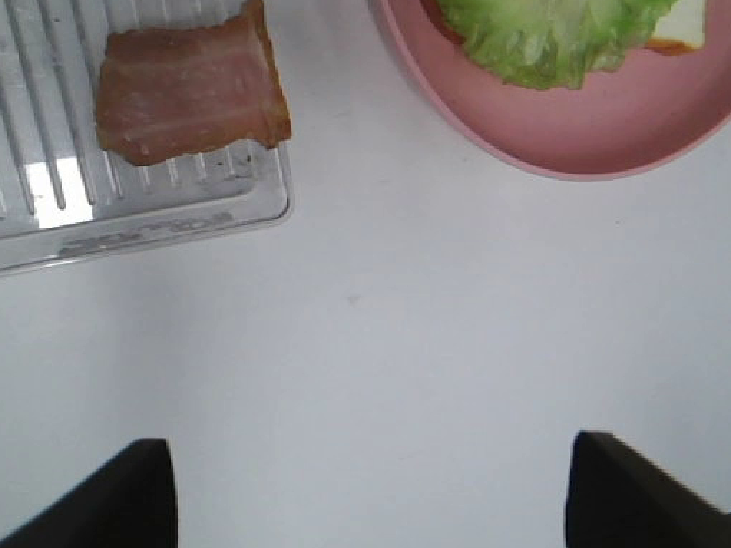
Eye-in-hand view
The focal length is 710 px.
If a laser pointer's dot moved from the lettuce leaf at x=539, y=38 to the bread slice at x=680, y=29 on a screen displaying this picture, would it travel left or right? right
On a mirror-reversed display of this view, which side of the lettuce leaf at x=539, y=38 would the bread slice at x=680, y=29 show up on, left or right? left
